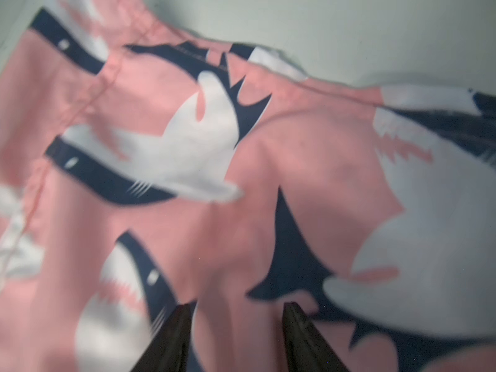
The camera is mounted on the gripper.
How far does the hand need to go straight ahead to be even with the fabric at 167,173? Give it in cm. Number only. 5.3
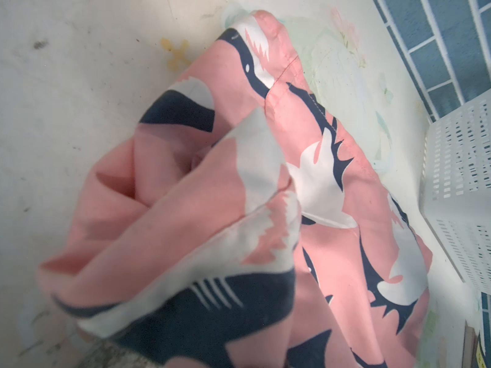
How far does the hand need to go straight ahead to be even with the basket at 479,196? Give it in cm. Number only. 17.0
